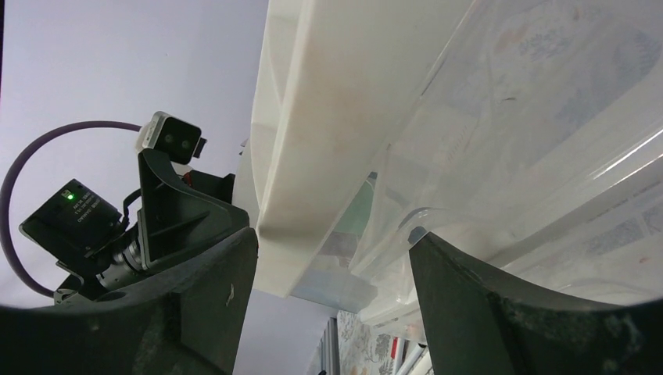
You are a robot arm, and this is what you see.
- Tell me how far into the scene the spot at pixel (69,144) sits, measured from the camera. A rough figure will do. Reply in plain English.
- 78 cm or so.
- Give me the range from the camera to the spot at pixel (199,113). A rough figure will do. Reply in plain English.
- The depth is 78 cm.
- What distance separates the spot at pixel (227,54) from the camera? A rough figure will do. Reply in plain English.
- I'd say 75 cm.
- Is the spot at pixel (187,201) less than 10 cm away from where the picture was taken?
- No
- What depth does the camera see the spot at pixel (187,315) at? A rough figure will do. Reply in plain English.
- About 8 cm.
